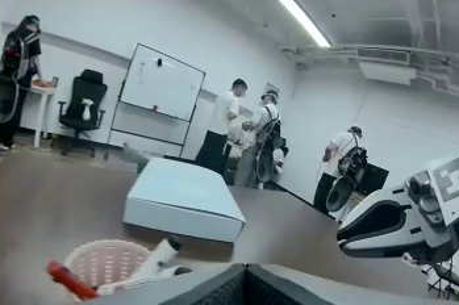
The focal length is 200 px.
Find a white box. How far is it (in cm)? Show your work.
Pixel: (176, 197)
Edges: (132, 189), (239, 210)
Span in pixels = √((239 - 132)² + (210 - 189)²) = 109 px
Actual span ≈ 23.9 cm
Depth = focal length × actual span / span in pixels = 200 × 23.9 / 109 = 43.9 cm
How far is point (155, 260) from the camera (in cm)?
15.4
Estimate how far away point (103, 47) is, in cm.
227.5
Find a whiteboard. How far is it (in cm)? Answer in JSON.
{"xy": [161, 83], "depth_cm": 284.4}
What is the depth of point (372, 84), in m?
3.489
